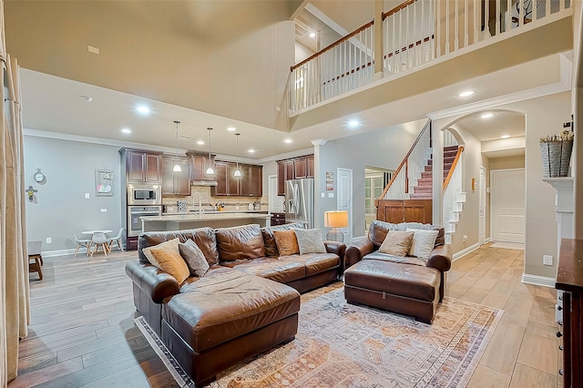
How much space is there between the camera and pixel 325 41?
7355 mm

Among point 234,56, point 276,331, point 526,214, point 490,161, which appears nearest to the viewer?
point 276,331

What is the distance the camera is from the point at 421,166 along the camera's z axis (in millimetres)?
6785

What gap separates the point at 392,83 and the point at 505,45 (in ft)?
4.35

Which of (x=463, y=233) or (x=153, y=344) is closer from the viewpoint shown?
(x=153, y=344)

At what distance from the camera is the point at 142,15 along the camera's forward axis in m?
3.75

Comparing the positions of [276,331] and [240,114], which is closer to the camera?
[276,331]

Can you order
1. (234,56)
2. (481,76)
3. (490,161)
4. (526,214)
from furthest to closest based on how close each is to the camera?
1. (490,161)
2. (234,56)
3. (526,214)
4. (481,76)

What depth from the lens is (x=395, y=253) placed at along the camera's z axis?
356 centimetres

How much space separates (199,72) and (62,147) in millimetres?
4081

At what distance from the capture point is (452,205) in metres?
5.07

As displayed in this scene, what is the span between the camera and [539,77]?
3248 millimetres

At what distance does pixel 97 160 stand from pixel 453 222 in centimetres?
797

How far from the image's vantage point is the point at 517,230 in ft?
23.1

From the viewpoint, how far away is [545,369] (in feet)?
6.39

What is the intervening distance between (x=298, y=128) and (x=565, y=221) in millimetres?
4220

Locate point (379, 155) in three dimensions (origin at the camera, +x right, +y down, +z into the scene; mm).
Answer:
(2759, -1215, 8312)

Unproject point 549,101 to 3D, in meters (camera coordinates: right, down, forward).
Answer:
(3.56, -1.28, 3.65)

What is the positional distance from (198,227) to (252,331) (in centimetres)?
390

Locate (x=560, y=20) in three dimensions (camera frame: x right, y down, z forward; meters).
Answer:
(2.70, -1.74, 2.66)

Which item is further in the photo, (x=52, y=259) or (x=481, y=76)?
(x=52, y=259)

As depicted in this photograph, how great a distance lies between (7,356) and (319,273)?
116 inches

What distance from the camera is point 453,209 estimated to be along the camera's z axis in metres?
5.10
